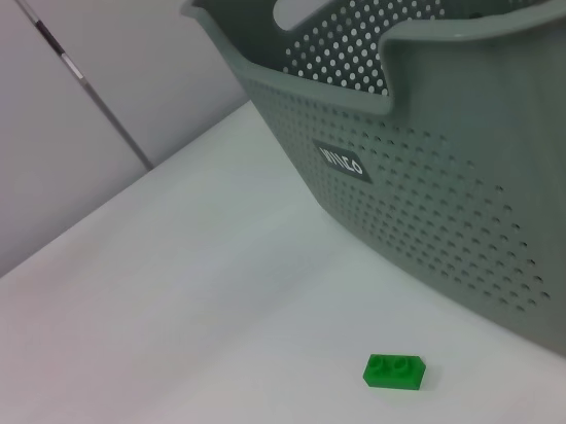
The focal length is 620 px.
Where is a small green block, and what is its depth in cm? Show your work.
Position in the image: (387, 372)
Edge pixels: (366, 370), (423, 373)
Size in the image = √((423 − 366)² + (373 − 370)²) = 57 px
Actual size ≈ 3.2 cm
Depth = focal length × actual size ÷ size in the image = 620 × 3.2 ÷ 57 = 34.8 cm
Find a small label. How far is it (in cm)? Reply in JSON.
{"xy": [344, 161], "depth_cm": 34.7}
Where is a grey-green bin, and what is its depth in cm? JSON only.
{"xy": [499, 131], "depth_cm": 21.2}
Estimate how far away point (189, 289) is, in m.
0.520
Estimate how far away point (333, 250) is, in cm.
46.7
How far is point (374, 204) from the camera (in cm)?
35.6
